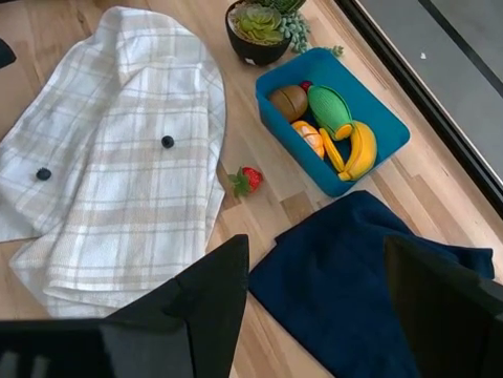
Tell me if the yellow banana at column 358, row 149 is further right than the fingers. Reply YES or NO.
YES
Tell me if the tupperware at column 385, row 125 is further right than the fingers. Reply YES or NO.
YES
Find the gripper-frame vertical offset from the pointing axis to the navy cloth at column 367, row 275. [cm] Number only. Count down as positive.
18.4
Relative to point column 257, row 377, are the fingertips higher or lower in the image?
higher
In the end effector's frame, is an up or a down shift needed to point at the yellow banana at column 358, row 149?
down
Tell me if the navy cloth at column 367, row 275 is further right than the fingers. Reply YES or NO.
YES
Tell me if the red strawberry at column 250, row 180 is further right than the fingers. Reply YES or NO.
NO
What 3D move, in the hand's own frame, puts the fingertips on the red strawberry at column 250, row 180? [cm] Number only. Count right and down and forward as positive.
[-5.8, 8.2, 30.5]
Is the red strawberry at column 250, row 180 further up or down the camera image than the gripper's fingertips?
up
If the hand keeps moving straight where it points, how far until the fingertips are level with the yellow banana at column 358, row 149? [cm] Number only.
35.4
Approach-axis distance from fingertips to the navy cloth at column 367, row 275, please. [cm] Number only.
25.1
